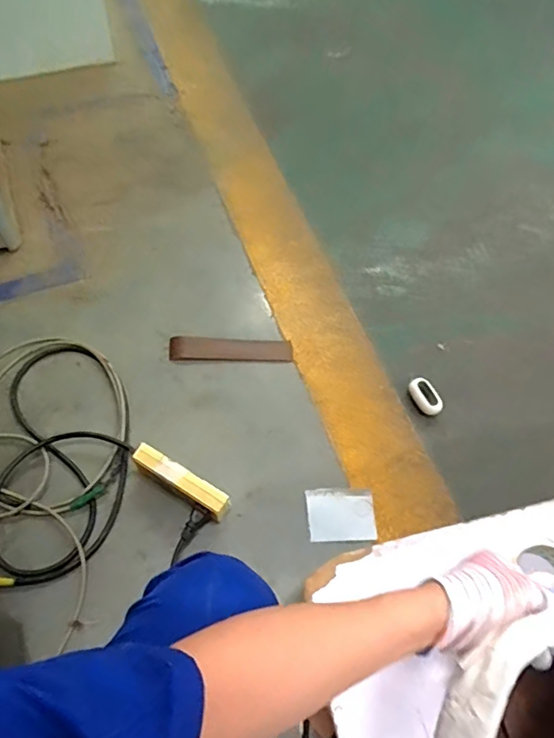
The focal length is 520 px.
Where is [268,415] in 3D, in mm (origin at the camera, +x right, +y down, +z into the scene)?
(-16, 87, 969)

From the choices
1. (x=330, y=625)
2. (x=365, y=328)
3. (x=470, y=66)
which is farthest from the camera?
(x=470, y=66)

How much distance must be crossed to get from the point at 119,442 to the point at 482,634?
26.38 inches

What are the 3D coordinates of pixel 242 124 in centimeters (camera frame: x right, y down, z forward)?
(-10.6, -75.2, 164.8)

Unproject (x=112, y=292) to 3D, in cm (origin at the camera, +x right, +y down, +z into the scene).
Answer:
(-36.6, -17.0, 116.0)

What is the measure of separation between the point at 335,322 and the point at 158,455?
1.517ft

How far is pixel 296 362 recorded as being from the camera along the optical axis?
3.387ft

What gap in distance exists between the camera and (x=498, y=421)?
0.954 metres

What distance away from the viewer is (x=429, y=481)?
2.959 ft

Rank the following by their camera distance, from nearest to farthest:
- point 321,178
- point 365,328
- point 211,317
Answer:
point 365,328 < point 211,317 < point 321,178

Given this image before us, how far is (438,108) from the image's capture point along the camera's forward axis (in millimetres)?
1580

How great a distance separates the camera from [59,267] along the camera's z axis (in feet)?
3.836

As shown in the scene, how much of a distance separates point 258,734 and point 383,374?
76.3 cm

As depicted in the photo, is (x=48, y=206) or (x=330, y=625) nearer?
(x=330, y=625)

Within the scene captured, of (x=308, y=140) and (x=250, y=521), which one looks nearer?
(x=250, y=521)

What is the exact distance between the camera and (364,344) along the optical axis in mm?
1065

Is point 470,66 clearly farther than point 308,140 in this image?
Yes

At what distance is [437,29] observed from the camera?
69.15 inches

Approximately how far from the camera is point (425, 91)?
5.283 feet

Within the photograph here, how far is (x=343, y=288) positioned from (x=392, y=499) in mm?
467

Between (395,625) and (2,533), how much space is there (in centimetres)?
72.4

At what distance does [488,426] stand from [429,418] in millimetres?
104

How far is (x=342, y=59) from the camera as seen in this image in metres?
1.592
